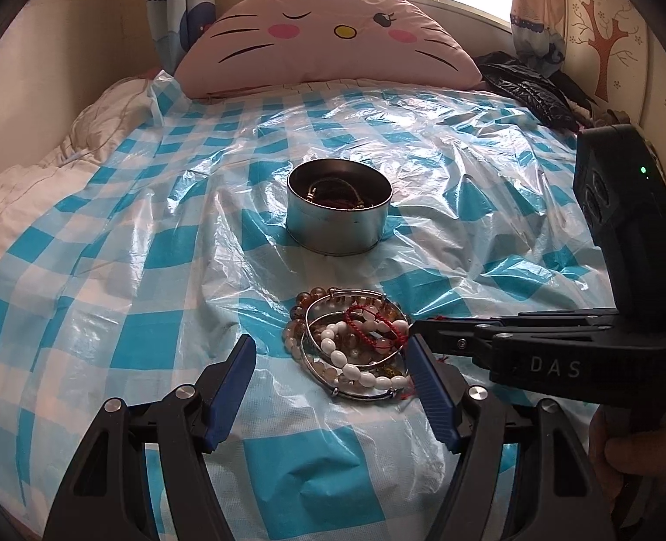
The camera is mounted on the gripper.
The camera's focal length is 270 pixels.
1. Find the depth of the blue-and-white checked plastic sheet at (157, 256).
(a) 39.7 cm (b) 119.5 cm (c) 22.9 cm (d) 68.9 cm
(c) 22.9 cm
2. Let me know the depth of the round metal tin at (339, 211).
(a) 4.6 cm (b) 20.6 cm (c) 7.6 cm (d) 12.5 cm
(b) 20.6 cm
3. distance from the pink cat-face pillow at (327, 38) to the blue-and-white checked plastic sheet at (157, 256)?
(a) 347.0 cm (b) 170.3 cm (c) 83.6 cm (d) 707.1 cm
(c) 83.6 cm
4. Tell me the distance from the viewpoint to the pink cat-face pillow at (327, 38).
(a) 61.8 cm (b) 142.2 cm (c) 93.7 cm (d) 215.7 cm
(a) 61.8 cm
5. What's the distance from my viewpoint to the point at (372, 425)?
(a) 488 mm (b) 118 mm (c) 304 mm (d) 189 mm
(b) 118 mm
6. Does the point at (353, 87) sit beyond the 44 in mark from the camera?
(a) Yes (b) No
(b) No
